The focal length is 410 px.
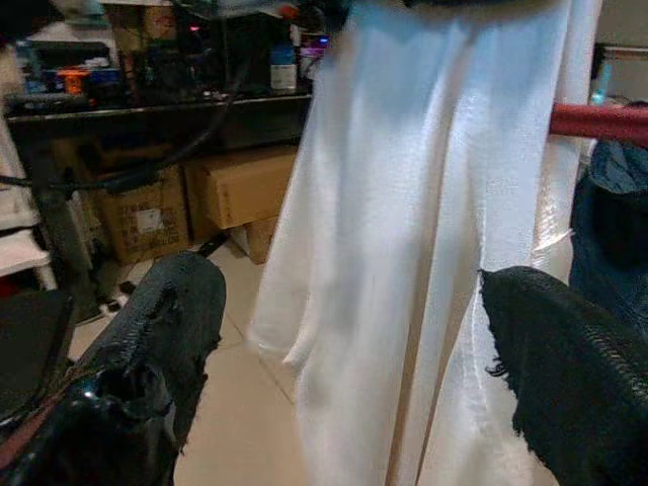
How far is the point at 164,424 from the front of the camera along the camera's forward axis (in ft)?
0.215

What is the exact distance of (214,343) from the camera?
93 millimetres

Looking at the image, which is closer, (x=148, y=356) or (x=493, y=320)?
(x=148, y=356)

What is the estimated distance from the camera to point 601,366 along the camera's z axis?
0.063 m

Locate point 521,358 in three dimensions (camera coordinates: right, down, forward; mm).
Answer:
(40, 24, 82)

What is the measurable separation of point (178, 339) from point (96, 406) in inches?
0.75

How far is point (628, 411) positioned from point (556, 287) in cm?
2.8

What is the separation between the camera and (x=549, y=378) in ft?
0.241

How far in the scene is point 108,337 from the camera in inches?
2.53

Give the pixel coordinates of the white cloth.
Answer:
(405, 232)

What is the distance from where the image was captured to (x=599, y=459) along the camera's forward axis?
0.201 feet

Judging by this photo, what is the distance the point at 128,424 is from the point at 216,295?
38 mm

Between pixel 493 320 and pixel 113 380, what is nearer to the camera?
pixel 113 380

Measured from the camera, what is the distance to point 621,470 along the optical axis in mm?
58

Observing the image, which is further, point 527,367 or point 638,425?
point 527,367

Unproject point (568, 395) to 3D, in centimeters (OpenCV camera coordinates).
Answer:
(4.1, 2.7, 6.9)

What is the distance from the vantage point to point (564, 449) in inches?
2.70

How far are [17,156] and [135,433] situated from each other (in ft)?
4.347
